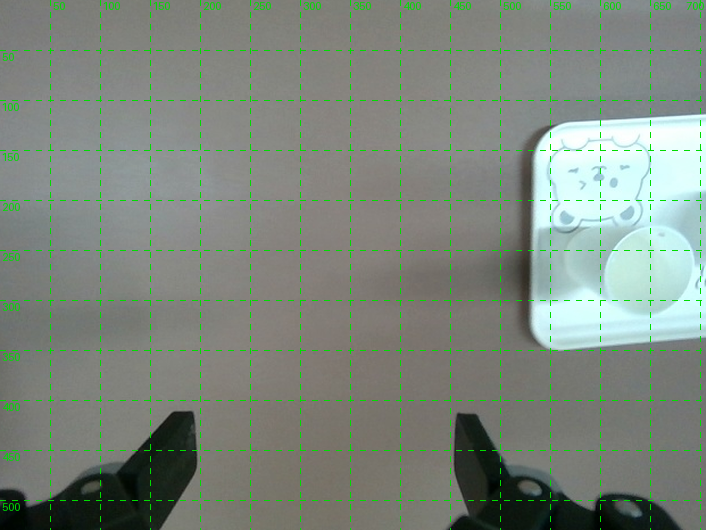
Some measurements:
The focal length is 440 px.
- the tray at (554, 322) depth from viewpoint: 0.443 m
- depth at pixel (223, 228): 0.413 m
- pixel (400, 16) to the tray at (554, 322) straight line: 0.325 m
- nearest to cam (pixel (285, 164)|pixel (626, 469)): pixel (285, 164)
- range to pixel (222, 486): 0.461 m
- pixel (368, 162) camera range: 0.410 m
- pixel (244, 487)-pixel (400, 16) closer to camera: pixel (400, 16)
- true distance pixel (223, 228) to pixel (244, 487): 0.276 m
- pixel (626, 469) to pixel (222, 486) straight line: 0.447 m
